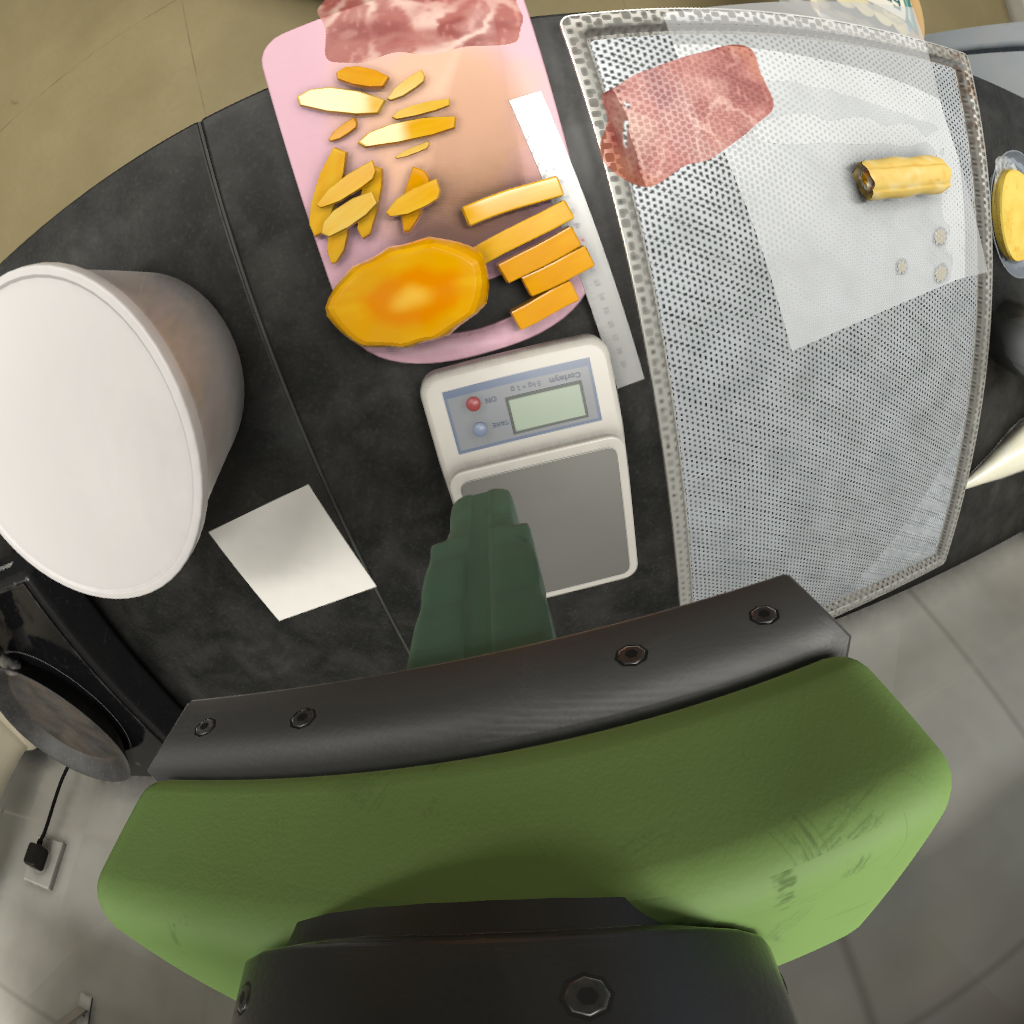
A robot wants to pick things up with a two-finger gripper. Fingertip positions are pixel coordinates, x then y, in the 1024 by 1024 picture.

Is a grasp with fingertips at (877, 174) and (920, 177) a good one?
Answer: No

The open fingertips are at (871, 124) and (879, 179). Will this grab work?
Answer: No

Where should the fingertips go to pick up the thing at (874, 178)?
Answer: [[893, 143], [905, 208]]

